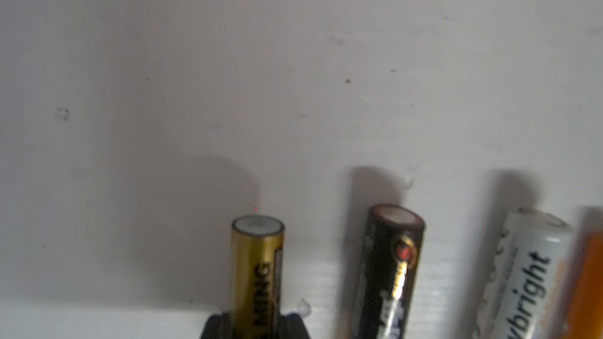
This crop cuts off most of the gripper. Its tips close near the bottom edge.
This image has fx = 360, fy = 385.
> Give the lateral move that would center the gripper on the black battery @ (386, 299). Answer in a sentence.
To line the gripper up with the black battery @ (386, 299), it needs to move 3.2 cm to the right.
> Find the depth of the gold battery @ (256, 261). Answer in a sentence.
The estimated depth of the gold battery @ (256, 261) from the camera is 8.0 cm.
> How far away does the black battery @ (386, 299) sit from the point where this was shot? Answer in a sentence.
In camera coordinates, the black battery @ (386, 299) has a depth of 8.9 cm.
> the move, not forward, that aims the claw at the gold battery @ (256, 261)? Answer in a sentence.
For the TCP to aim directly at the gold battery @ (256, 261), the required in-plane correction is 0.0 cm to the left and 2.6 cm up.
